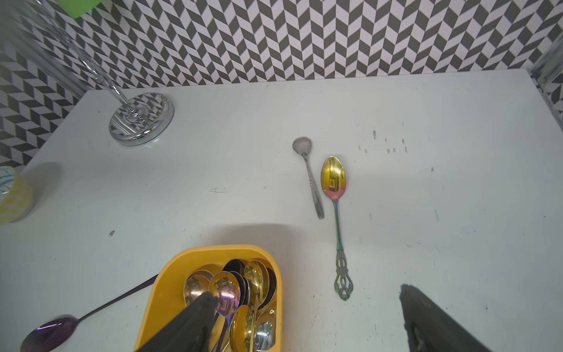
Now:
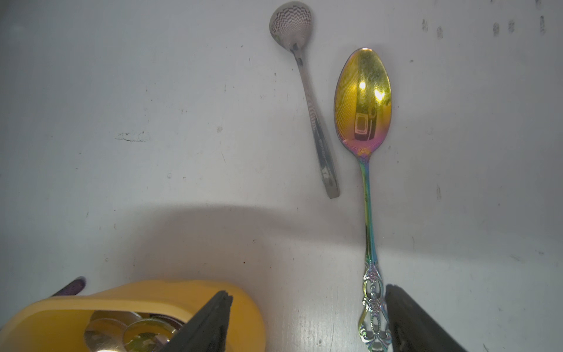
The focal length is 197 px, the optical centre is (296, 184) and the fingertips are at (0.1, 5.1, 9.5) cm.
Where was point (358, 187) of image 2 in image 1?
[332, 213]
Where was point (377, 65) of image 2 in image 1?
[338, 162]
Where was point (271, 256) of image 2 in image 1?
[288, 249]
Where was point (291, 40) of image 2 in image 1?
[302, 151]
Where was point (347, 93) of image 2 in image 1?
[325, 171]
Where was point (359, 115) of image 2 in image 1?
[331, 179]
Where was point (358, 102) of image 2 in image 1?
[330, 175]
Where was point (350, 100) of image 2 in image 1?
[327, 174]
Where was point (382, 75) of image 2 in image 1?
[340, 166]
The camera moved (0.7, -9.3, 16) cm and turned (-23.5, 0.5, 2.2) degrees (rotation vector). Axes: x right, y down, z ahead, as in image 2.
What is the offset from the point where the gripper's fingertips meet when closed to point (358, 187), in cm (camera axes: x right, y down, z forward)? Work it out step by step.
Match in image 1: (332, 213)
Lens distortion: small
Corrected for the turn = (332, 213) rotated by (23.5, -0.5, -2.2) degrees = (331, 129)
Shift in y = 129 - 187 = -58 px
Pixels from centre = 129 - 184 = -55 px
Depth = (focal length × move down - pixels from centre × move ahead) / shift = (197 × (-9.3) - (-55) × 16) / (-58) = (-1832.1 - (-880)) / (-58) = -952.1 / (-58) = 16.4 cm
Right of the camera = (x - centre x) × depth / focal length = (358 - 296) × 16.4 / 197 = 5.2 cm
Down from the camera = (y - centre y) × depth / focal length = (187 - 184) × 16.4 / 197 = 0.2 cm
Offset = (right, down, depth) - fingertips = (5.2, 0.2, 16.4) - (0.1, 5.1, 9.5) = (5.1, -4.9, 6.9) cm
Between the fingers? no
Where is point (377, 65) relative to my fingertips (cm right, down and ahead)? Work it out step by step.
Match in image 1: (338, 162)
Lens distortion: small
Corrected for the turn = (338, 162) rotated by (23.5, -0.5, -2.2) degrees = (340, 69)
Shift in x = 340 - 377 = -37 px
Pixels from centre = 340 - 296 = 44 px
Depth = (focal length × move right - pixels from centre × move ahead) / shift = (197 × 0.7 - 44 × 16) / (-37) = (137.9 - 704) / (-37) = -566.1 / (-37) = 15.3 cm
Right of the camera ≈ 6.3 cm
Down from the camera ≈ -8.6 cm
Offset = (right, down, depth) - fingertips = (6.3, -8.6, 15.3) - (0.1, 5.1, 9.5) = (6.2, -13.7, 5.8) cm
Between the fingers? no
